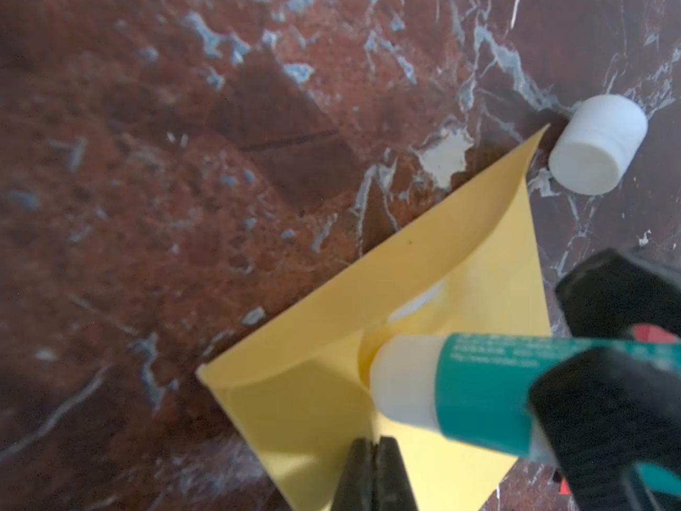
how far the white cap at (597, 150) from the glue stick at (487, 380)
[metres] 0.085 metres
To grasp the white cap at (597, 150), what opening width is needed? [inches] 0.9 inches
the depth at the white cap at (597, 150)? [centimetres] 11.3 centimetres
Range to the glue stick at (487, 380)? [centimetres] 7.1 centimetres
